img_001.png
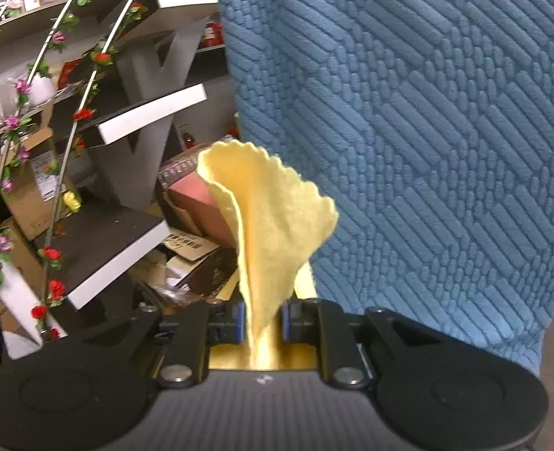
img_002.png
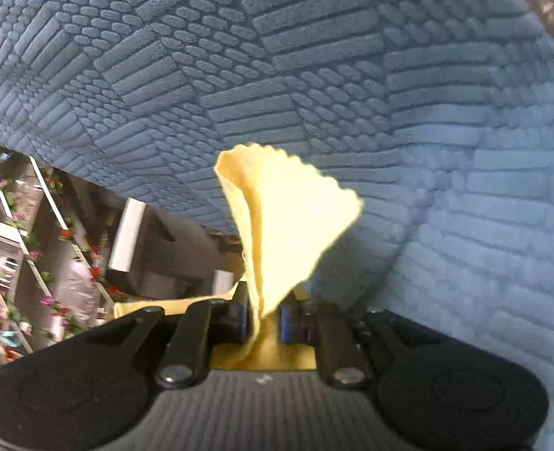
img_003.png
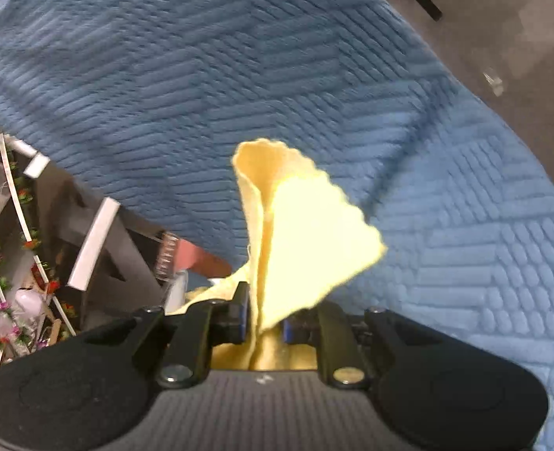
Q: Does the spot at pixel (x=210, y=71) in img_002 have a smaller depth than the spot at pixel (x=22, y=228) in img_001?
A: yes
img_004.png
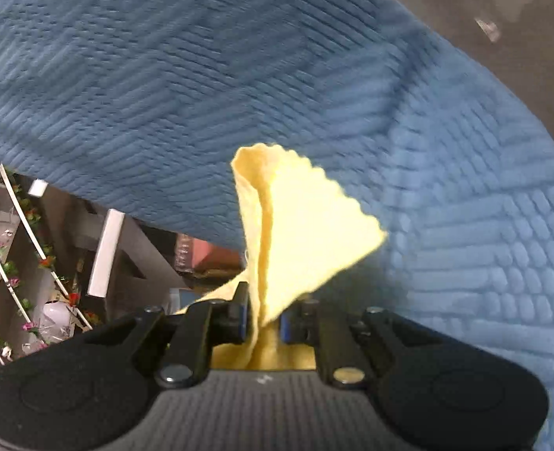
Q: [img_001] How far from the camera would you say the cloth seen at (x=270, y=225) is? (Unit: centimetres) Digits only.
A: 11.1
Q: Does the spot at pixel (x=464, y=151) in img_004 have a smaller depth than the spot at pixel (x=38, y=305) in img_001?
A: yes
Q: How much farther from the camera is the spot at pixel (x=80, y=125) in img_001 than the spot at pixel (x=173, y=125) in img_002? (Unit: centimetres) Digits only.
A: 15.9
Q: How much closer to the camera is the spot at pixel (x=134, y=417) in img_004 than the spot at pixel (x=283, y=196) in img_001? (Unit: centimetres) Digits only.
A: 6.9
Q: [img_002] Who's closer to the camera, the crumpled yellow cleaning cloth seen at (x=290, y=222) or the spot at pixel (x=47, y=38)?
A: crumpled yellow cleaning cloth seen at (x=290, y=222)
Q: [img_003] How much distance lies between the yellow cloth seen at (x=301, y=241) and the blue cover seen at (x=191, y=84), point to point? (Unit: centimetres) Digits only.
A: 19.9
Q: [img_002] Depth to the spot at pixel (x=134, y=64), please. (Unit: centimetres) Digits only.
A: 16.5
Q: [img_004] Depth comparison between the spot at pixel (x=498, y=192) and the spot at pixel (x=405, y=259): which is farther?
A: spot at pixel (x=405, y=259)
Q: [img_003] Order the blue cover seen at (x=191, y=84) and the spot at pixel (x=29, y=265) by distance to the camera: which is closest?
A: blue cover seen at (x=191, y=84)
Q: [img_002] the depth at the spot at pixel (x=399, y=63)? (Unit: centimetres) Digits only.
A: 13.0
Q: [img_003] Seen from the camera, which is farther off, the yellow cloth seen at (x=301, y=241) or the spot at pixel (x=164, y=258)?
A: spot at pixel (x=164, y=258)
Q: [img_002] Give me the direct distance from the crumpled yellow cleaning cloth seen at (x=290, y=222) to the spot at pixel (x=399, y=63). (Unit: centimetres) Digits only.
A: 10.7
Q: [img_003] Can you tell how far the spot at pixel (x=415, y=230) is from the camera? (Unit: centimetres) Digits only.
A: 18.8
